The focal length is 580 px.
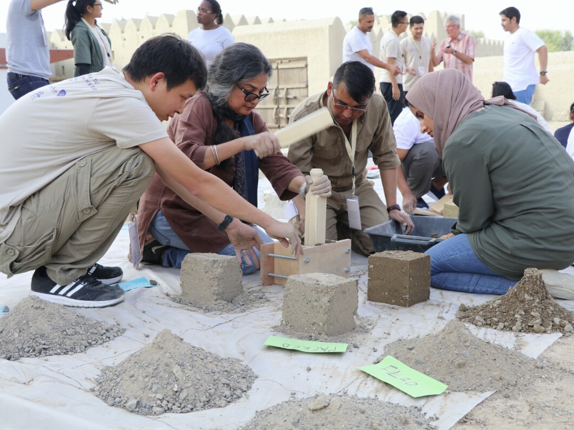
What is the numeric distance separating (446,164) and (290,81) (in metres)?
10.4

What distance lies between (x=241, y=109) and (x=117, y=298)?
1.30 m

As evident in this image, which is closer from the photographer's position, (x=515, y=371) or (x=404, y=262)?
(x=515, y=371)

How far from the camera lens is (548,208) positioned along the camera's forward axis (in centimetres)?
292

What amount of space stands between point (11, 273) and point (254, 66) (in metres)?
1.69

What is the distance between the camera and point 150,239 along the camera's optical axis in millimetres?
3756

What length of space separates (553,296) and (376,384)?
1.48 metres

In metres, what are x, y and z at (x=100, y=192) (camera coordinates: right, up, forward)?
(-0.88, 0.11, 2.73)

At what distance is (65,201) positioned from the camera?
106 inches

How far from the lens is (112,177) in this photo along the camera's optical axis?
269 centimetres

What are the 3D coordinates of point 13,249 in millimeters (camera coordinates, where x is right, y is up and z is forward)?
(-1285, -163, 2735)

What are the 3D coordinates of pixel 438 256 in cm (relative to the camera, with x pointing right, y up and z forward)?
(88, -24, 334)

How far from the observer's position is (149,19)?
573 inches

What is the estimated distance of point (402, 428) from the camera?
5.67ft

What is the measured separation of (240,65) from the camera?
329 centimetres

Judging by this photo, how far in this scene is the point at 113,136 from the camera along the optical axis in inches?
103

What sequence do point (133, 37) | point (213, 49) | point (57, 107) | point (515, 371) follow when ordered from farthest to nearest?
point (133, 37) > point (213, 49) > point (57, 107) > point (515, 371)

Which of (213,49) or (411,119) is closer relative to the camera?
(411,119)

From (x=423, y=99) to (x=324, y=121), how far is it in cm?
61

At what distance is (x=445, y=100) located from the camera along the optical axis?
316cm

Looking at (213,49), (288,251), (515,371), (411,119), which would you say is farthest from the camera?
(213,49)

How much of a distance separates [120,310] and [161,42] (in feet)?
4.33

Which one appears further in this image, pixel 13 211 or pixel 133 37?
pixel 133 37
